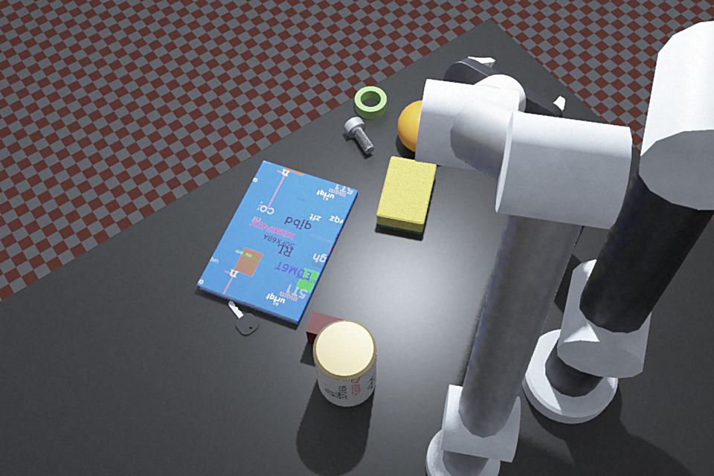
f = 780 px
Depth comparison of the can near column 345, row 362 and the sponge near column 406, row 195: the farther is the sponge.
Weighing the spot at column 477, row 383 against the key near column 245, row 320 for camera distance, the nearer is the spot at column 477, row 383.
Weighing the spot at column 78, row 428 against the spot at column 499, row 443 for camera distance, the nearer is the spot at column 499, row 443.
